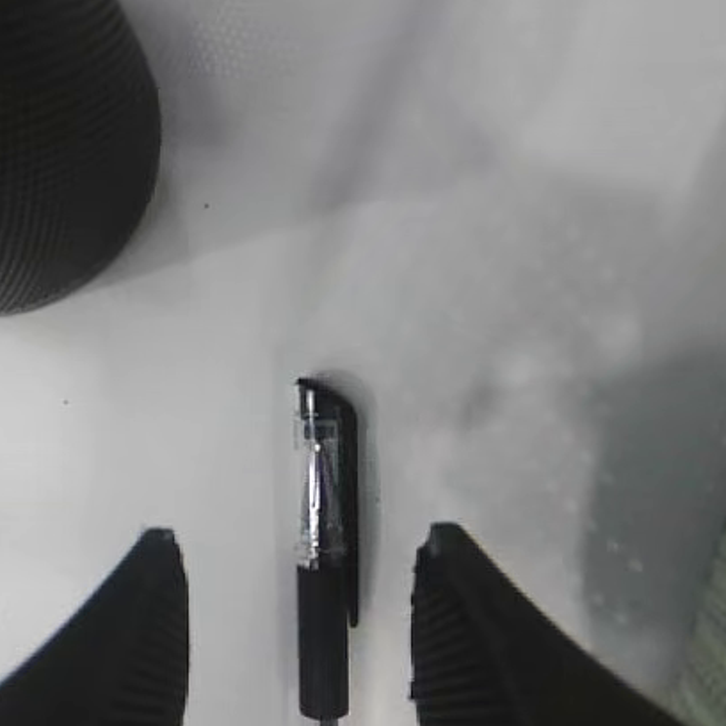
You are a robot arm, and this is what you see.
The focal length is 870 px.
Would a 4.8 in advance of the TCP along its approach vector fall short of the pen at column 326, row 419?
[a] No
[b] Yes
a
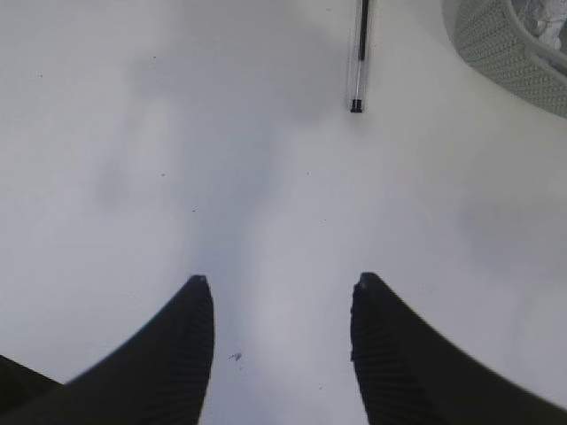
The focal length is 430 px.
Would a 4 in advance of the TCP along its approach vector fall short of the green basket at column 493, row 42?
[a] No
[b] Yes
b
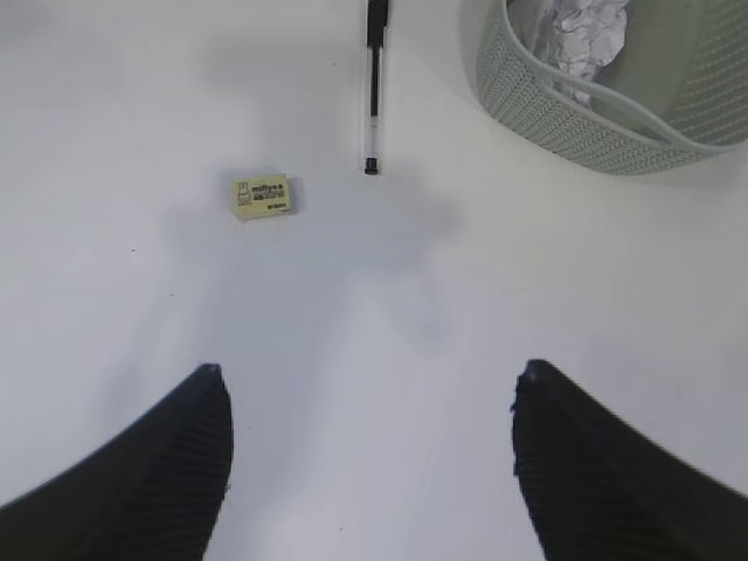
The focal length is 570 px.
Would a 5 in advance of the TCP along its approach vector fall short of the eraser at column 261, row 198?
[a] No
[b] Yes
b
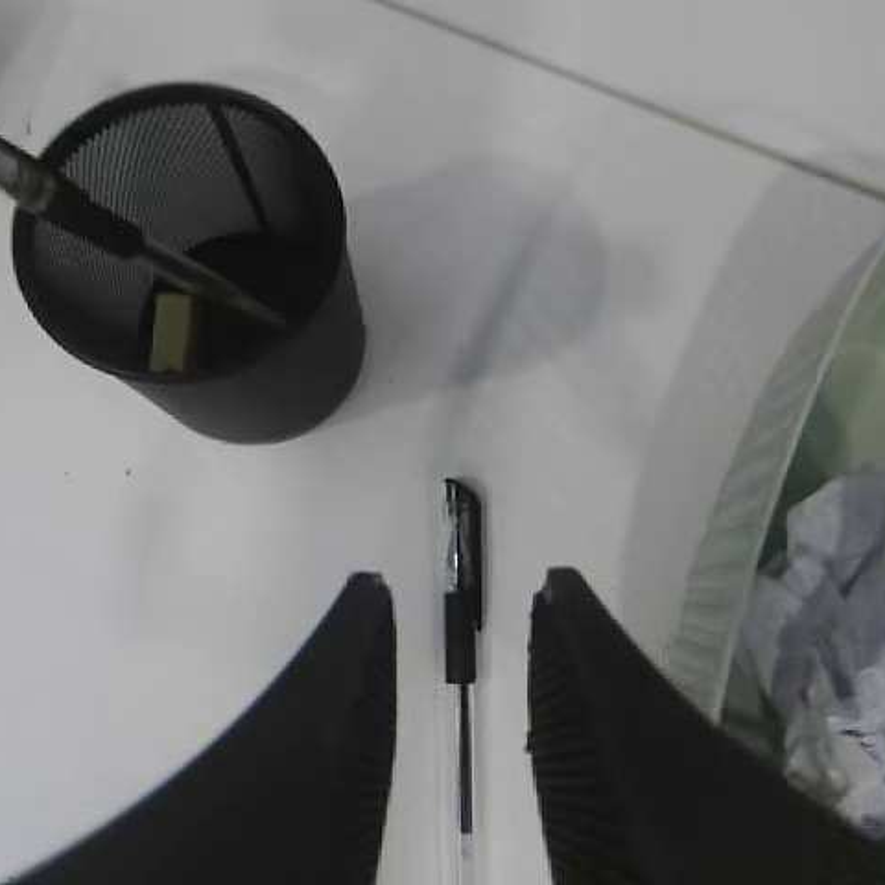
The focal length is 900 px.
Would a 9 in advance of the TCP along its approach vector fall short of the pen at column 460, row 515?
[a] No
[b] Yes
a
